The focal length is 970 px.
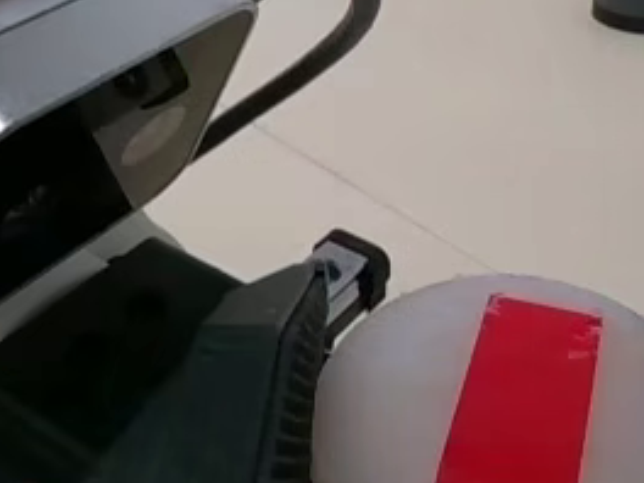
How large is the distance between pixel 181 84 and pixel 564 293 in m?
0.056

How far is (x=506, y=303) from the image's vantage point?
0.089m

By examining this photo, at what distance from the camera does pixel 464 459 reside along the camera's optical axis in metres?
0.079

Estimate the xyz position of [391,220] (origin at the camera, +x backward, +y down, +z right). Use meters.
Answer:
(-0.442, -0.010, 0.033)

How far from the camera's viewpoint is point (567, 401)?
0.081 m

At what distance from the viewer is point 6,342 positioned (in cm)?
14.2

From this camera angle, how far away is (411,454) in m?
0.080

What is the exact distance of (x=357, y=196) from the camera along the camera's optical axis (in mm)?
457

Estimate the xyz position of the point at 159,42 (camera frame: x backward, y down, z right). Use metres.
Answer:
(-0.104, -0.021, -0.017)

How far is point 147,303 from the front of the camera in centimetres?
15.0

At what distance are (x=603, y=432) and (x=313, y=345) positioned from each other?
27 millimetres

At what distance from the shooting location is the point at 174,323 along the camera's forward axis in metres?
0.148

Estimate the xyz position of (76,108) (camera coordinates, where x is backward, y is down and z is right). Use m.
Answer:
(-0.109, -0.015, -0.027)

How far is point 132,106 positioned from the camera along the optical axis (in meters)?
0.118
